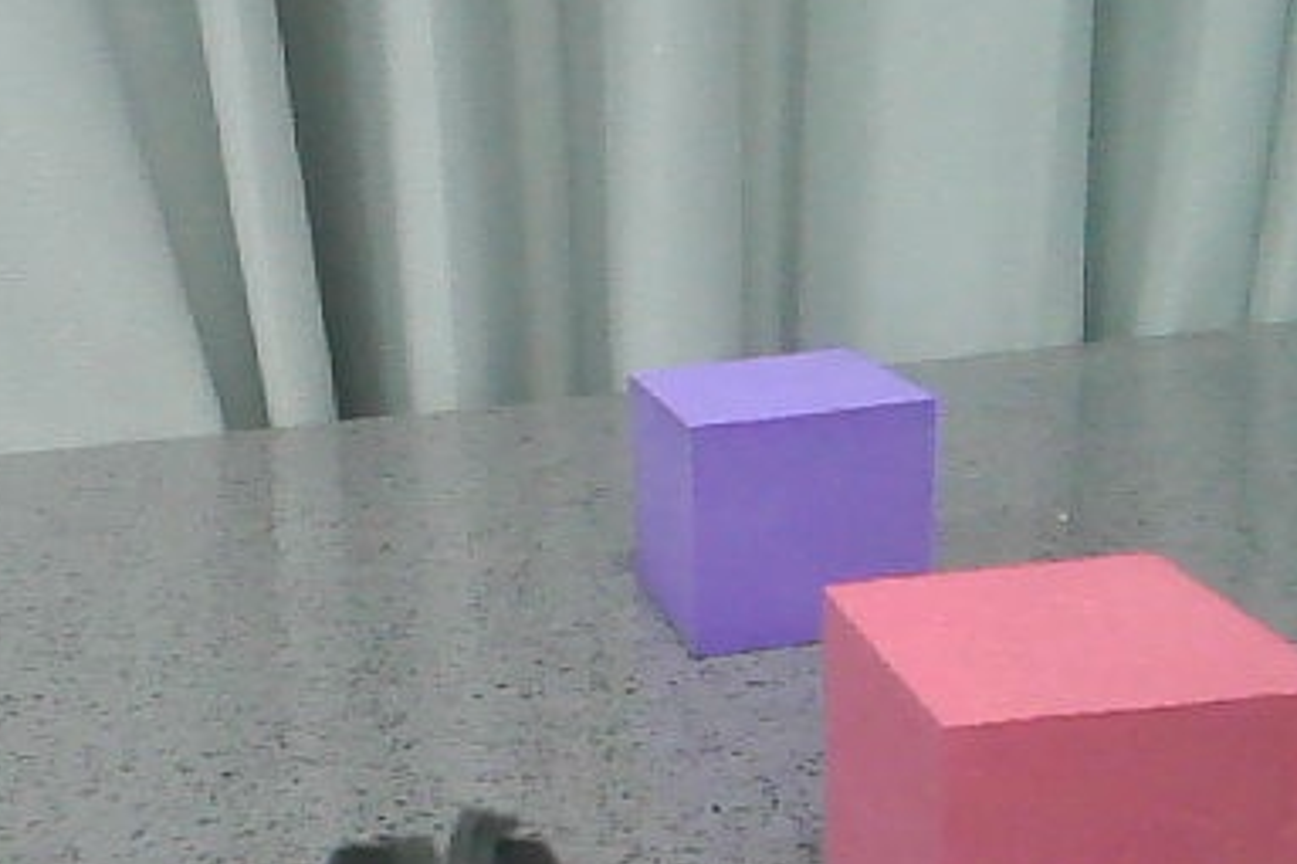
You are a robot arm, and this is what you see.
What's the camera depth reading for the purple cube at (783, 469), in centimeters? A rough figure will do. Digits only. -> 40
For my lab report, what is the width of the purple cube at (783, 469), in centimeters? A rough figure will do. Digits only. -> 8
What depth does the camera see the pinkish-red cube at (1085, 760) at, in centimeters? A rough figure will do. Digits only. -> 24
